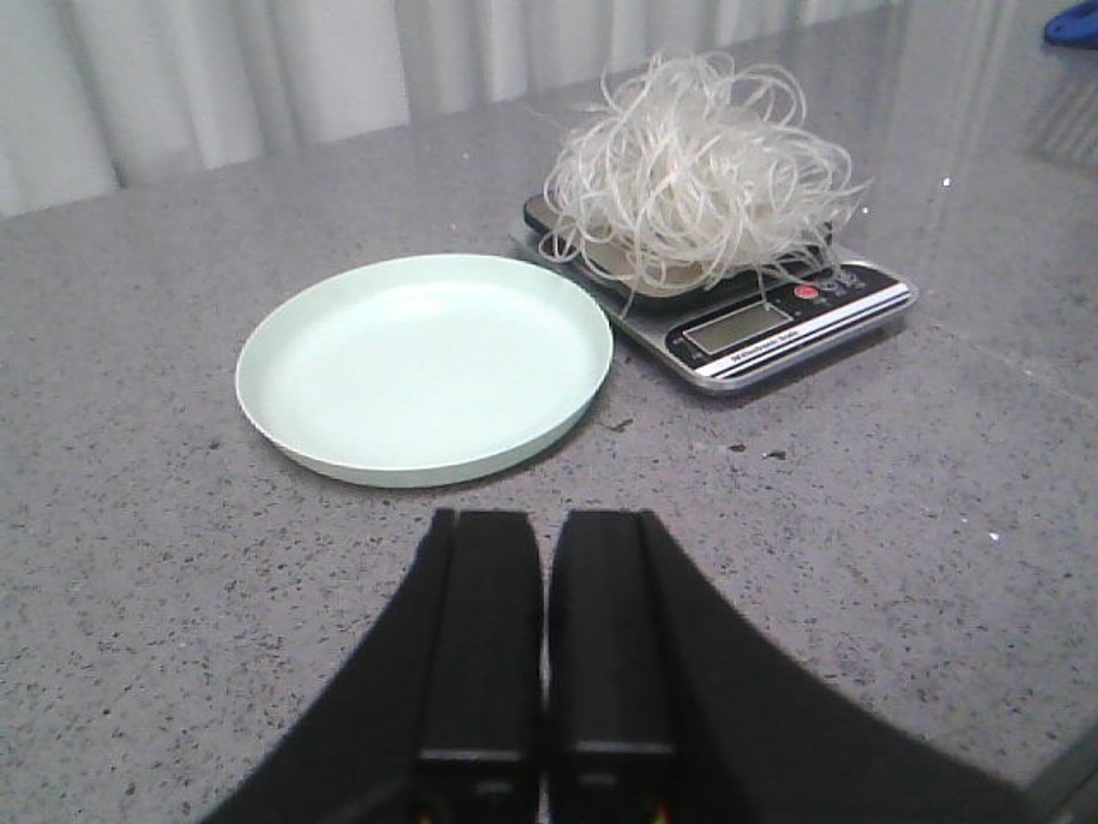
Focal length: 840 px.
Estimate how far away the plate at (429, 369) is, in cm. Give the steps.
Real size ~ 17.8 cm
Edge pixels: (238, 391), (611, 350)
Apparent size = sqrt((611 - 238)**2 + (391 - 350)**2) = 375 px
Depth = focal length * real size / apparent size = 840 * 17.8 / 375 = 39.9 cm
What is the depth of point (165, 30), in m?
0.620
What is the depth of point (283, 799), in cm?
6.4
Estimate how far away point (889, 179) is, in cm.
61.3
